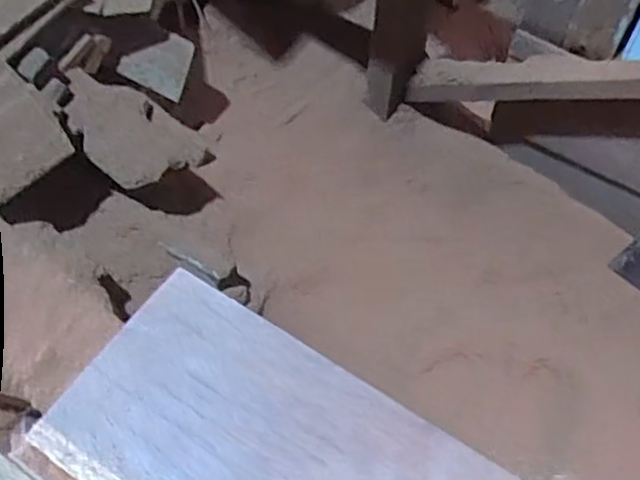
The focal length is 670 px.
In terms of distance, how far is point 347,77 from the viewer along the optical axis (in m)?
1.380

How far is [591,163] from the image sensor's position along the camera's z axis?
49.43 inches

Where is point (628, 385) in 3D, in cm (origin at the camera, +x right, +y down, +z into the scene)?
(52.5, 24.8, 114.6)

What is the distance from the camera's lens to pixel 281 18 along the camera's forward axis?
141.3cm

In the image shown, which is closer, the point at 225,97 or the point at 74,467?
the point at 74,467

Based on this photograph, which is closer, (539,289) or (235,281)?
(235,281)

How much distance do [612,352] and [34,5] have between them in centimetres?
110.9

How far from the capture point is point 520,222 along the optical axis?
4.435ft

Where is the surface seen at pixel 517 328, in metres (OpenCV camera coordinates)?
(0.361, 0.162, 1.232)

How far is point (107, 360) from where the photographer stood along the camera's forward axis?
0.391 m

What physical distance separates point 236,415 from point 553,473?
863 mm

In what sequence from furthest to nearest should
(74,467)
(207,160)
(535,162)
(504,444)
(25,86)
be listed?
(535,162)
(207,160)
(504,444)
(25,86)
(74,467)

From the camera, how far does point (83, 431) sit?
37.0 centimetres

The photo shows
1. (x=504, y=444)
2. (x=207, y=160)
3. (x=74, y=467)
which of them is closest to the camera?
(x=74, y=467)

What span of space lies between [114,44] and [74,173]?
236mm

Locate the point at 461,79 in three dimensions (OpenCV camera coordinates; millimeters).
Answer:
(265, -300, 1256)

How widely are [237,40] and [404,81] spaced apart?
346 millimetres

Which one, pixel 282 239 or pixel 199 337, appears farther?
pixel 282 239

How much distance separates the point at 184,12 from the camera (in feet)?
4.217

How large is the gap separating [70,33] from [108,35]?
6.5cm

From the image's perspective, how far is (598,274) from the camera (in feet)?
4.144

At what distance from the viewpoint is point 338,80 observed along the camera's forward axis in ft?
4.538

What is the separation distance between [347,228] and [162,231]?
36.4cm
